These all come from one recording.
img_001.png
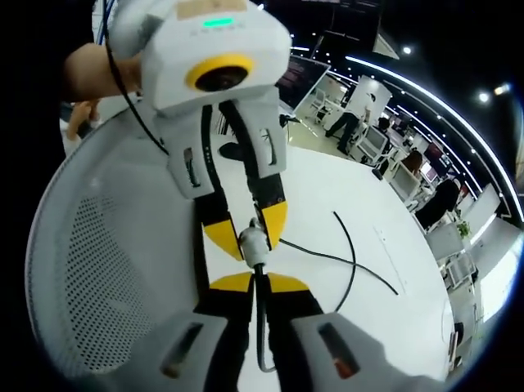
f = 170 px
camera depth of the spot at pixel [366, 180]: 31.4in
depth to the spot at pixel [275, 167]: 4.6in
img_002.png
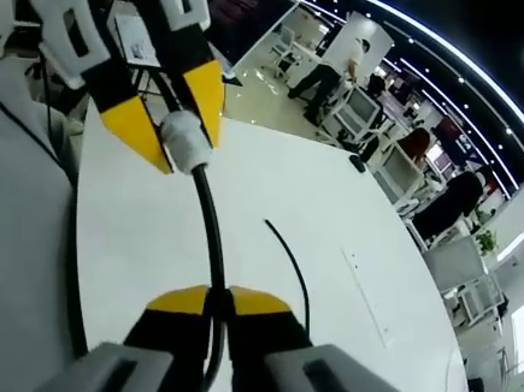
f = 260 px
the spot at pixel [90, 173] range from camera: 13.7in
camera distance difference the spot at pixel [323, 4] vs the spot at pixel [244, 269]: 165.5in
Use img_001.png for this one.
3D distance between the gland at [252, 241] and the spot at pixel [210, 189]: 1.9in
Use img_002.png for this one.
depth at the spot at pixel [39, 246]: 8.2in
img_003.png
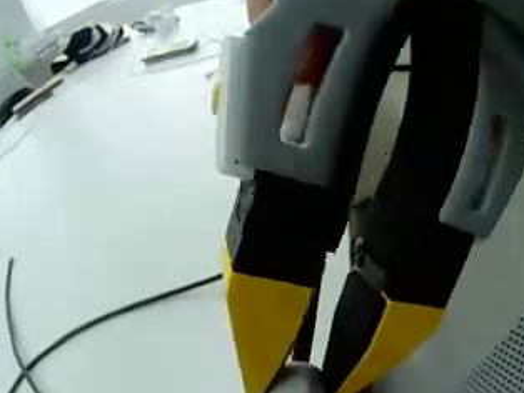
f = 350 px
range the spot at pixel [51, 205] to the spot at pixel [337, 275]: 19.1in
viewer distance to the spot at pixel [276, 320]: 3.0in
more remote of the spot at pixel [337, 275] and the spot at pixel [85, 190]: the spot at pixel [85, 190]
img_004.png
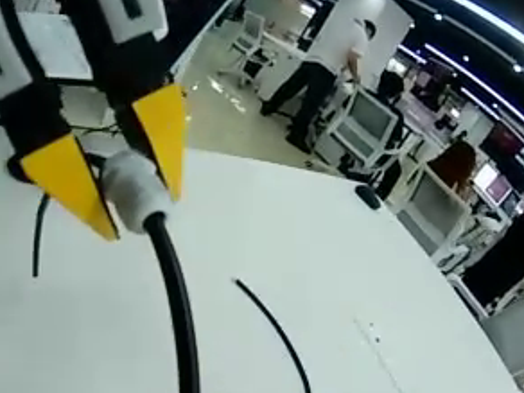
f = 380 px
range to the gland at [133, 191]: 5.1in
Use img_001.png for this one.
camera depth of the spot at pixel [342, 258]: 15.0in
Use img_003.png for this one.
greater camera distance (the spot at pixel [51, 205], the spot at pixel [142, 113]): the spot at pixel [142, 113]
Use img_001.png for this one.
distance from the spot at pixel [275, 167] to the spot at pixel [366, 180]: 34.6in
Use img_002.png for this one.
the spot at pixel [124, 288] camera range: 11.0in
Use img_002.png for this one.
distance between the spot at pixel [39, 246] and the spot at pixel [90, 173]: 6.8in
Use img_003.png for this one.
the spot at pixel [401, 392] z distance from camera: 8.6in
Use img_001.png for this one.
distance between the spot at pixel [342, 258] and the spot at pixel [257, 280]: 14.0in
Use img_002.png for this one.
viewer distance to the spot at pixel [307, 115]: 138.8in
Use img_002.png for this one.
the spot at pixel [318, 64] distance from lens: 132.2in
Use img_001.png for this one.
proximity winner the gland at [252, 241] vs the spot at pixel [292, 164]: the gland at [252, 241]
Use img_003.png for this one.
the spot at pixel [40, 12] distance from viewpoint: 77.0in
